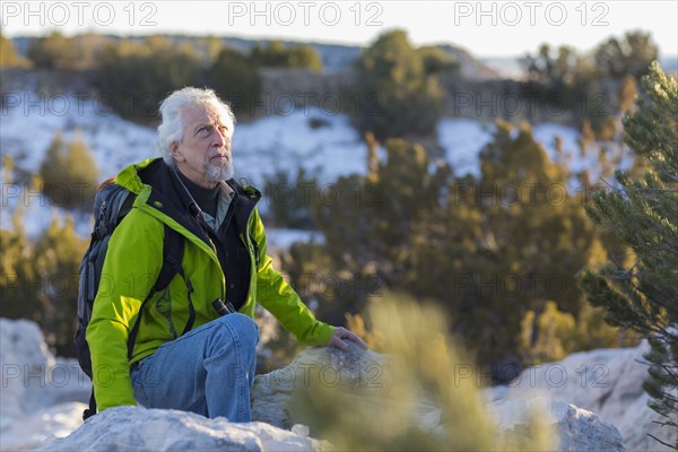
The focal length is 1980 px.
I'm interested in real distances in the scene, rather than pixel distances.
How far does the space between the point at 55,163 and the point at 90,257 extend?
31213mm

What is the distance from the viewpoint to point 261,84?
171 feet

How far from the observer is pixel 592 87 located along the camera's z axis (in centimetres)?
5178

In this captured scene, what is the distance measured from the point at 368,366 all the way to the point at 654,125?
188 cm

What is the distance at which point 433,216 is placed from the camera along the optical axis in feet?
67.7

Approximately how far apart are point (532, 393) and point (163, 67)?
156 ft

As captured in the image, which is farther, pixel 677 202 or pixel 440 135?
pixel 440 135

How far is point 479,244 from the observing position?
66.1ft

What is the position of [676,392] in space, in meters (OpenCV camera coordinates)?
(1.57, 0.77, 9.19)

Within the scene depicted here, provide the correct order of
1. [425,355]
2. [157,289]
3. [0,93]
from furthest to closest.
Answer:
[0,93] > [157,289] > [425,355]

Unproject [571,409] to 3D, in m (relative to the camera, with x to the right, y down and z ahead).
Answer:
(0.72, 0.57, 6.13)

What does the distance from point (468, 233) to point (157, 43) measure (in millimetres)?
36805

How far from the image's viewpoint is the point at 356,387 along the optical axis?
4074mm

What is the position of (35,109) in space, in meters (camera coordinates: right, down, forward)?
(-7.14, -2.75, 46.56)

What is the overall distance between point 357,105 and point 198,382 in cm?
4434

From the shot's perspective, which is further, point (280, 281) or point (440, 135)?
point (440, 135)

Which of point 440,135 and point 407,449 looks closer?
point 407,449

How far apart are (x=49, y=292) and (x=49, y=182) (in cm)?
1916

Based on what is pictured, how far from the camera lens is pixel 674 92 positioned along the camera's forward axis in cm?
771

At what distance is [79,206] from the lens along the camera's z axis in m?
36.6

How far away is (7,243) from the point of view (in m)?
18.9

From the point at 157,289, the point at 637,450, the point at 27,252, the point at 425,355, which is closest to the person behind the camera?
the point at 425,355

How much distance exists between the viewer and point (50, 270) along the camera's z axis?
19.1m
